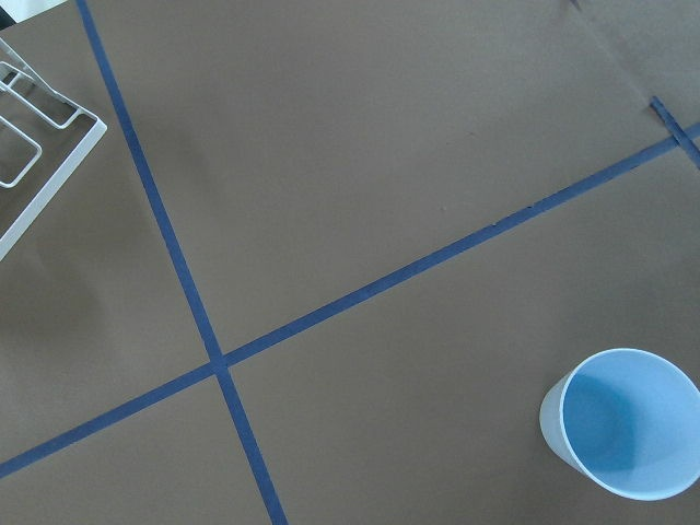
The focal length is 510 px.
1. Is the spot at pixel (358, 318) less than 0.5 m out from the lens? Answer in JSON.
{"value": true}
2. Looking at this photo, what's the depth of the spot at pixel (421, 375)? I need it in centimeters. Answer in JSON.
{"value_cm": 36.3}
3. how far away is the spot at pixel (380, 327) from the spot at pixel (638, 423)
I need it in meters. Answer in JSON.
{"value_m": 0.178}
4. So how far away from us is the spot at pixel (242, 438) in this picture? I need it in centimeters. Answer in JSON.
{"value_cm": 36.2}
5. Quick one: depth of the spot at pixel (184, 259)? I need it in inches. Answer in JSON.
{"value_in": 16.0}
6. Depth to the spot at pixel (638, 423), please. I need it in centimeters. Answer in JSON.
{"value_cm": 32.1}
